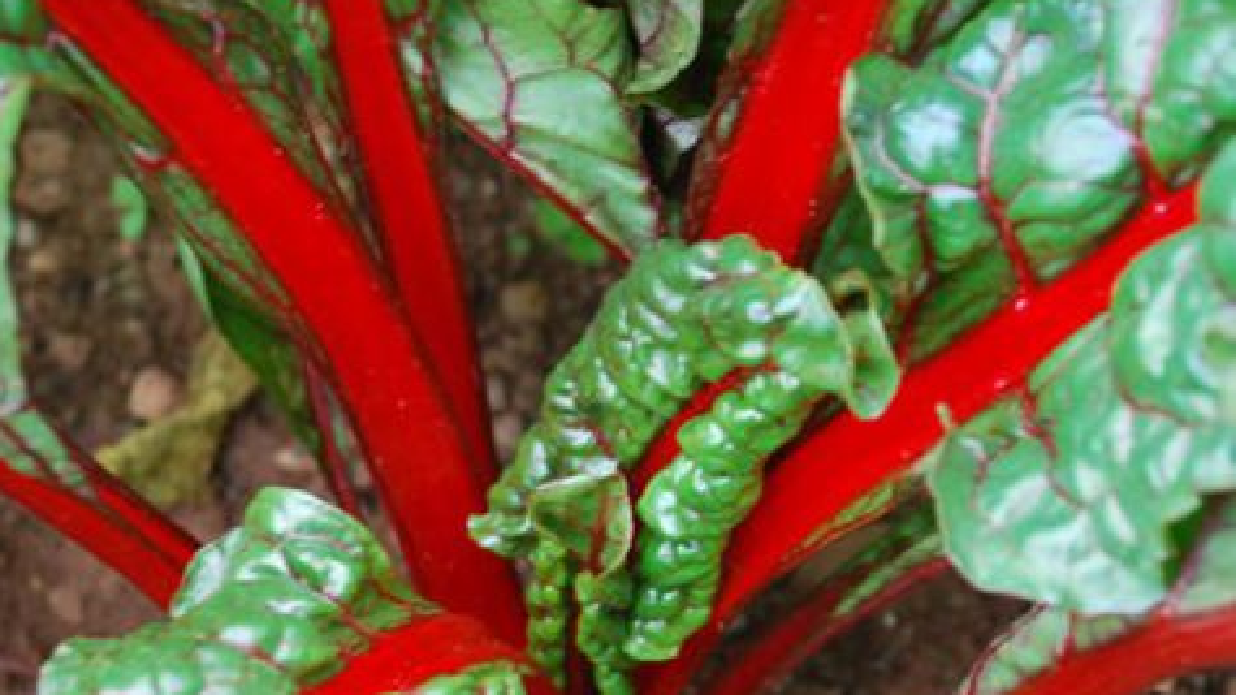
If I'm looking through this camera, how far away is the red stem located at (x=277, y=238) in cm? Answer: 57.7
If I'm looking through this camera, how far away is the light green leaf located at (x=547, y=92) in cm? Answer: 57.7
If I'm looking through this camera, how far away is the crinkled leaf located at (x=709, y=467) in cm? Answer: 55.8
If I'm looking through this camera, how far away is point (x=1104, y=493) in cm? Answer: 51.8
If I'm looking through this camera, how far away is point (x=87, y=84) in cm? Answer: 55.7
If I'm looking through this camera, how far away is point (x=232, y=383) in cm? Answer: 72.1
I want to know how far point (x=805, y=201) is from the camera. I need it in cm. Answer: 57.4
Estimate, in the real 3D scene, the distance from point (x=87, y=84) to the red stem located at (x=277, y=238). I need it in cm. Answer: 4.2
